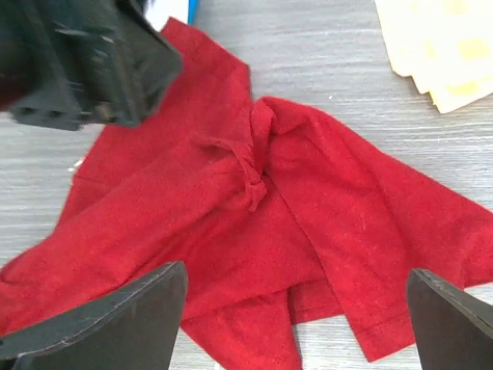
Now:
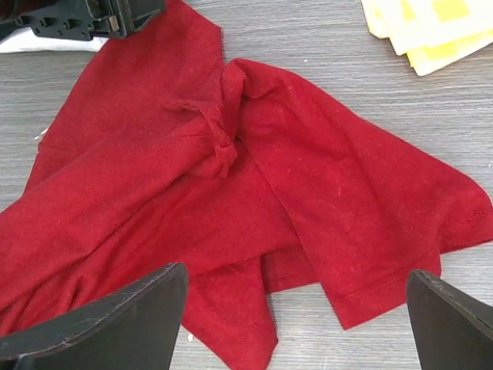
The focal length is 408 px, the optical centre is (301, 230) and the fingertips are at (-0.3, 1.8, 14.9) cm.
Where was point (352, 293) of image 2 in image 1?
[376, 325]
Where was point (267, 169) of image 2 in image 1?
[293, 204]
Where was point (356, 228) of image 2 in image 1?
[381, 261]
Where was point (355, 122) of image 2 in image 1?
[379, 157]
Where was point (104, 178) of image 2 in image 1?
[136, 210]
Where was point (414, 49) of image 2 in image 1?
[436, 87]
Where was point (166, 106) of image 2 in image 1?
[198, 143]
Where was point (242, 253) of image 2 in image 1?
[269, 285]
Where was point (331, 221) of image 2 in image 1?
[356, 255]
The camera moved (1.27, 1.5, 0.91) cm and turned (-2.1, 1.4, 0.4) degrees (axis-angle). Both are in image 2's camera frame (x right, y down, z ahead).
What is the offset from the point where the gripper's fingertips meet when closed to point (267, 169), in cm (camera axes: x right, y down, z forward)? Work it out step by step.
Match in image 1: (293, 204)
Lens distortion: small
Without the rotation = (293, 204) rotated by (2.1, -1.4, -0.4) degrees = (283, 189)
Shift in y = 189 - 169 = 20 px
Pixels from centre = 189 - 230 = -41 px
Depth = (focal length * move down - pixels from centre * move ahead) / shift = (408 * 1.5 - (-41) * 0.91) / 20 = (612 - (-37.31)) / 20 = 649.31 / 20 = 32.5 cm
Right of the camera = (x - centre x) * depth / focal length = (267 - 301) * 32.5 / 408 = -2.7 cm
Down from the camera = (y - centre y) * depth / focal length = (169 - 230) * 32.5 / 408 = -4.9 cm
Offset = (right, down, depth) - fingertips = (-2.7, -4.9, 32.5) - (-0.3, 1.8, 14.9) = (-2.4, -6.7, 17.6) cm
If I closed now, would that point be between the fingertips? no
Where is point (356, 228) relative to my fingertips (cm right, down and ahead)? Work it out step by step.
Match in image 1: (381, 261)
Lens distortion: small, but the point shifts too little to triangulate reliably
Depth ~ 32.4 cm
Right of the camera = (x - centre x) * depth / focal length = (356 - 301) * 32.4 / 408 = 4.4 cm
Down from the camera = (y - centre y) * depth / focal length = (228 - 230) * 32.4 / 408 = -0.2 cm
Offset = (right, down, depth) - fingertips = (4.4, -0.2, 32.4) - (-0.3, 1.8, 14.9) = (4.7, -2.0, 17.5) cm
If I closed now, would that point be between the fingertips? no
